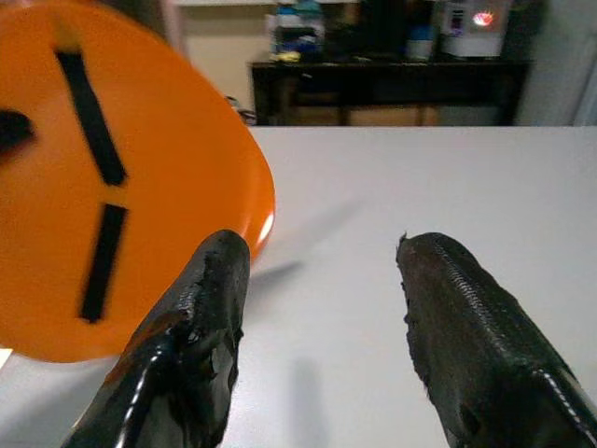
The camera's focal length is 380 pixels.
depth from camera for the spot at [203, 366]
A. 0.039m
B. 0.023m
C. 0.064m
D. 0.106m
C

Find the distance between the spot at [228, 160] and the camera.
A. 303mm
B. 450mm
A

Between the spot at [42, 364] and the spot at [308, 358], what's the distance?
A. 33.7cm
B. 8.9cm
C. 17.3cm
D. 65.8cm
C

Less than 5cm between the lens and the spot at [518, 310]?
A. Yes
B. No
B

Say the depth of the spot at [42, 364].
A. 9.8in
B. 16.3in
A

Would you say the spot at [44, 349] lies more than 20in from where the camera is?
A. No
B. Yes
A

